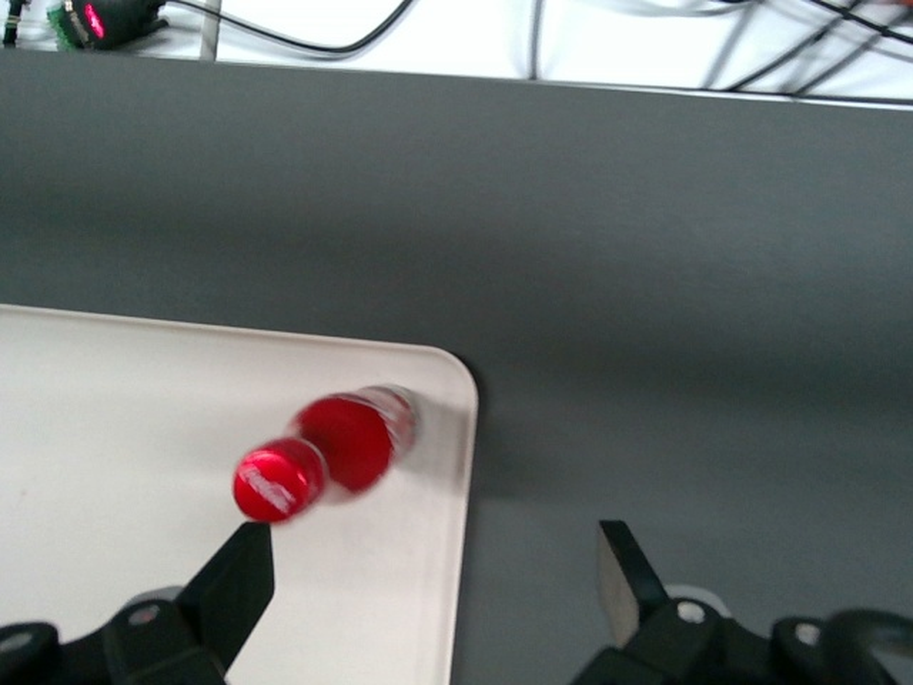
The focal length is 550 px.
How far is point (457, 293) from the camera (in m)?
0.381
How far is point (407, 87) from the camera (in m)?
0.388
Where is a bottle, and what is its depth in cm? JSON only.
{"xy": [363, 428], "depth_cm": 25.3}
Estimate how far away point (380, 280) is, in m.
0.383
